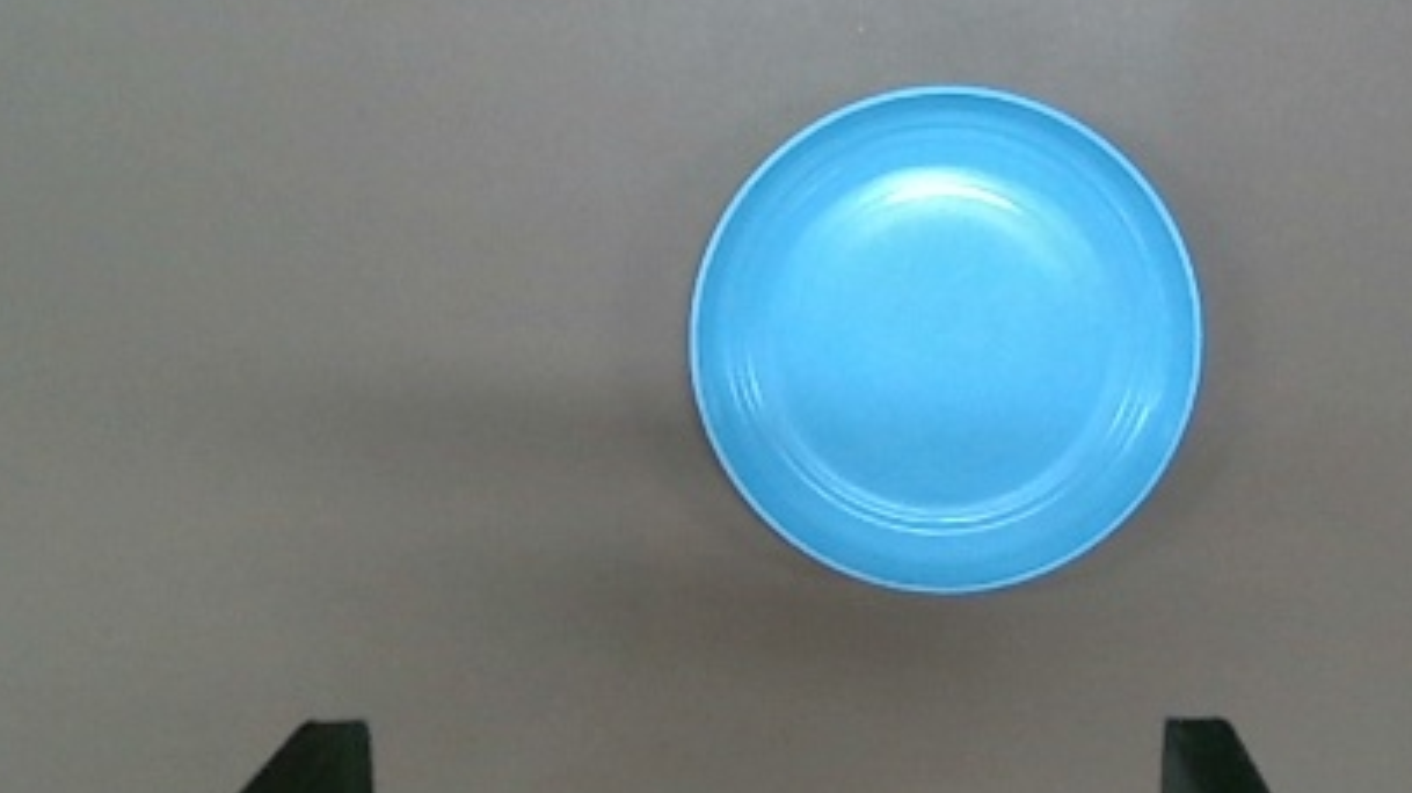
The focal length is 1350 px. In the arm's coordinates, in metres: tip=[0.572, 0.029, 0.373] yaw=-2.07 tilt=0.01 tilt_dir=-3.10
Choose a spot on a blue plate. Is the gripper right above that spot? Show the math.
Blue plate: pixel (940, 307)
Spot straight below the gripper: (827, 305)
Gap right in the picture ≈ 0.045 m
Gap up in the picture ≈ -0.002 m
Picture right, in the arm's axes = (cos(yaw), sin(yaw)) = (cos(-2.07), sin(-2.07)) = (-0.479, -0.878)
Picture up, in the arm's axes = (-sin(yaw), cos(yaw)) = (0.878, -0.479)
Move = gap right × picture right + gap up × picture up = 0.045 × (-0.479, -0.878) + (-0.002) × (0.878, -0.479) = (-0.023, -0.039) m
New position = tip + move = (0.572, 0.029) + (-0.023, -0.039) = (0.549, -0.010) m
Length of the move = √((-0.023)² + (-0.039)²) = 0.045 m
Lined up (within 0.02 m)? 0.045 ≥ 0.02, so no
